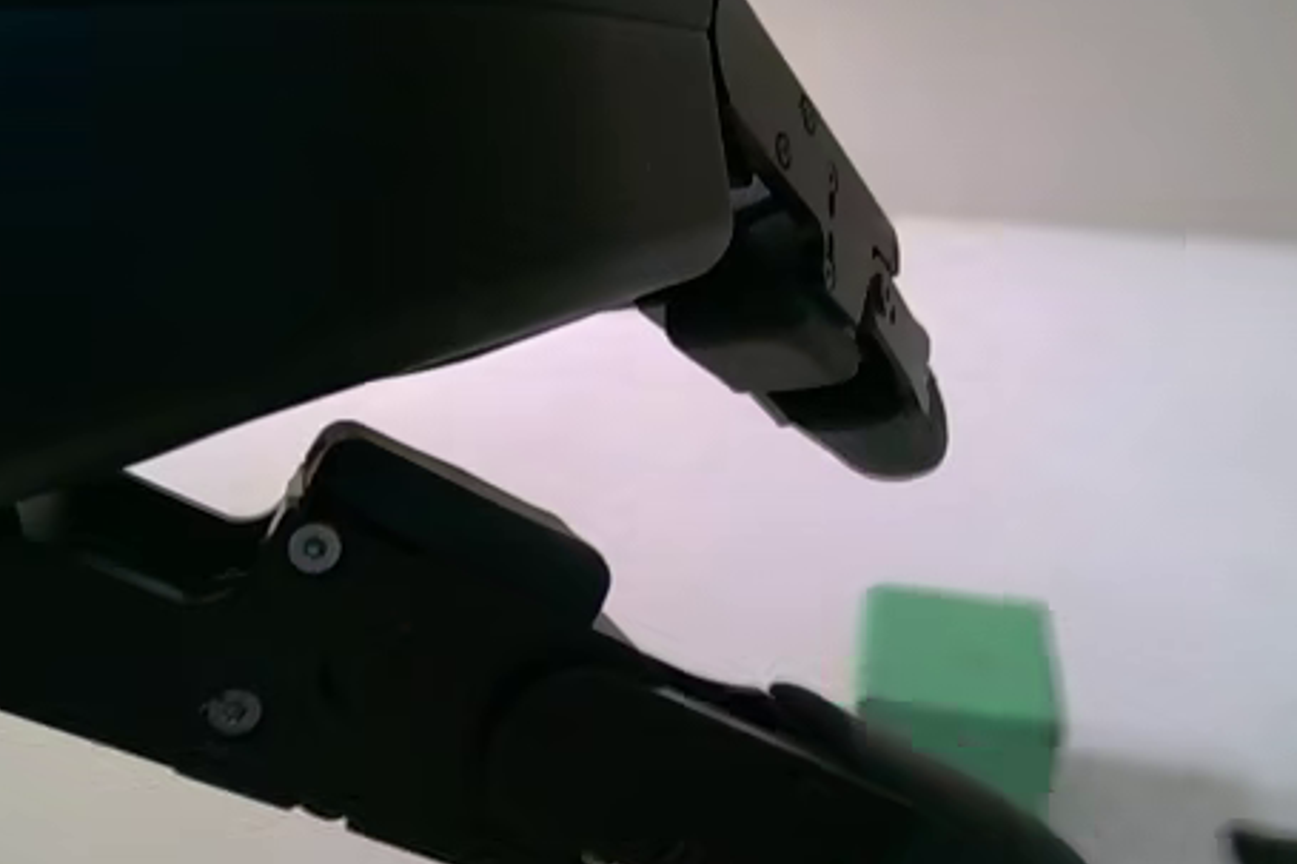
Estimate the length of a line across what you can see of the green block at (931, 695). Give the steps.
Physical span ≈ 4.4 cm
Edges: (858, 687), (1059, 710)
Apparent span = √((1059 − 858)² + (710 − 687)²) = 202 px
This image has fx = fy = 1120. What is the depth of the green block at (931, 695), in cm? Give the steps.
Depth = focal length × physical span ÷ apparent span = 1120 × 4.4 ÷ 202 = 24.4 cm
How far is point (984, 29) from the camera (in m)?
0.533
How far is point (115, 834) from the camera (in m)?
0.267
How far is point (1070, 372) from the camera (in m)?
0.451
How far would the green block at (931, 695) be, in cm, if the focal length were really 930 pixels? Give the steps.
Depth = focal length × physical span ÷ apparent span = 930 × 4.4 ÷ 202 = 20.3 cm
